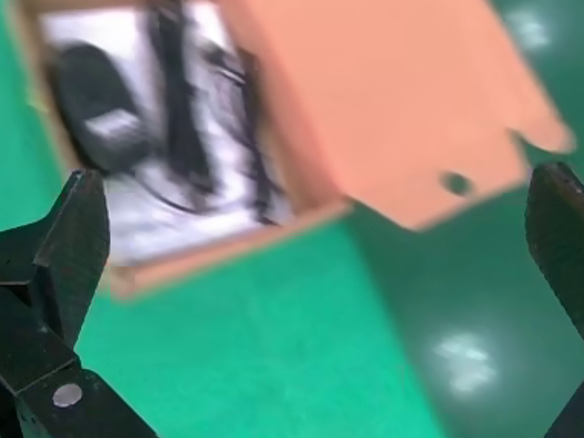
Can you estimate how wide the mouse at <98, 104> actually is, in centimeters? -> 5.1 cm
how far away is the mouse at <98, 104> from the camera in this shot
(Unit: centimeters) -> 48.9 cm
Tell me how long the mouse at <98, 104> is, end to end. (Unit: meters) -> 0.107 m
